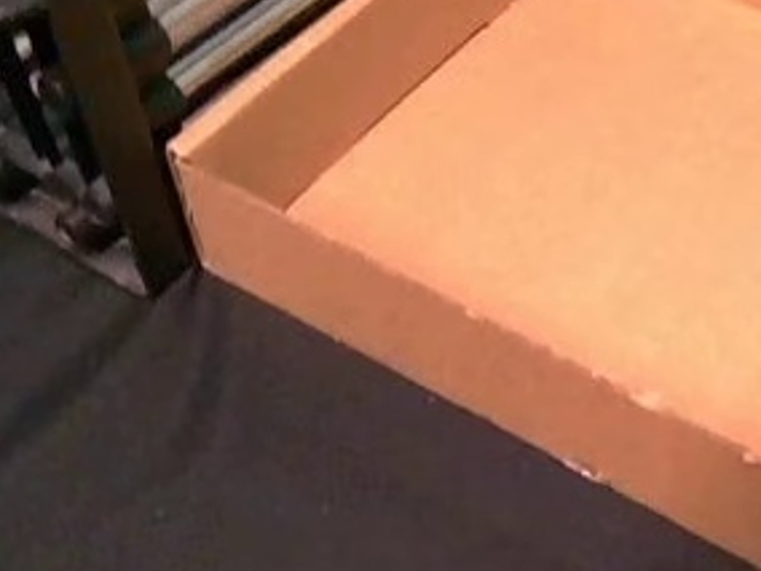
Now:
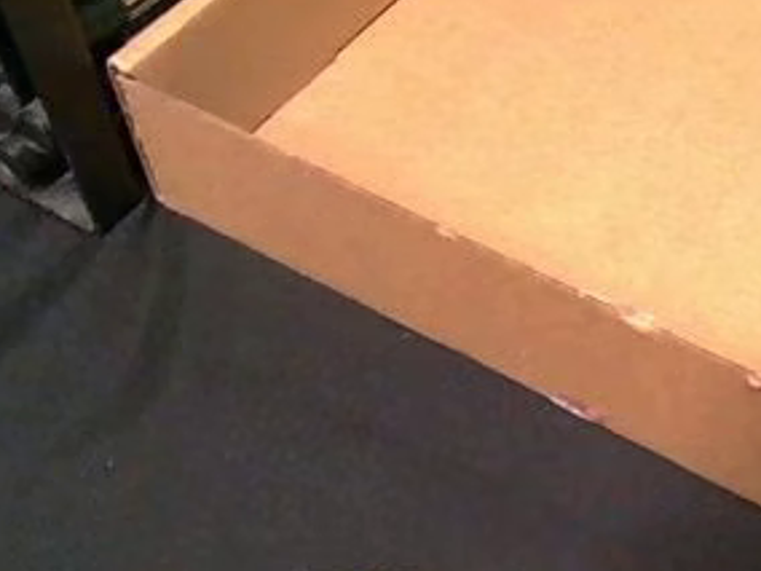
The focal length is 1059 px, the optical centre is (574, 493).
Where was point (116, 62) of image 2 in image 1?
[174, 148]
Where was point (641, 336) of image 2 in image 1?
[648, 413]
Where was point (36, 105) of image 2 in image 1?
[100, 184]
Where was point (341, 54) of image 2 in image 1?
[373, 131]
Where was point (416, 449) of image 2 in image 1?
[440, 506]
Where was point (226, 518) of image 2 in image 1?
[266, 567]
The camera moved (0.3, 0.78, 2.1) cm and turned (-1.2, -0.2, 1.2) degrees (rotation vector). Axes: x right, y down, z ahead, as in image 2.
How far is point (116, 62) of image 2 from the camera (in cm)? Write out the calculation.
Same point in image 1: (174, 148)
Lens distortion: small
With the camera's turn undone = (174, 148) rotated by (1.2, 0.2, -1.2) degrees = (168, 132)
Parallax in y = 132 − 62 = 70 px
Pixels from centre = 132 − 493 = -361 px
Depth = (focal length × move down − pixels from centre × move ahead) / parallax = (1059 × 0.78 − (-361) × 2.1) / 70 = (826.02 − (-758.1)) / 70 = 1584.12 / 70 = 22.6 cm
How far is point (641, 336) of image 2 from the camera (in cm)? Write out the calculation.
Same point in image 1: (648, 413)
Lens distortion: small
With the camera's turn undone = (648, 413) rotated by (1.2, 0.2, -1.2) degrees = (650, 389)
Parallax in y = 389 − 336 = 53 px
Pixels from centre = 389 − 493 = -104 px
Depth = (focal length × move down − pixels from centre × move ahead) / parallax = (1059 × 0.78 − (-104) × 2.1) / 53 = (826.02 − (-218.4)) / 53 = 1044.42 / 53 = 19.7 cm
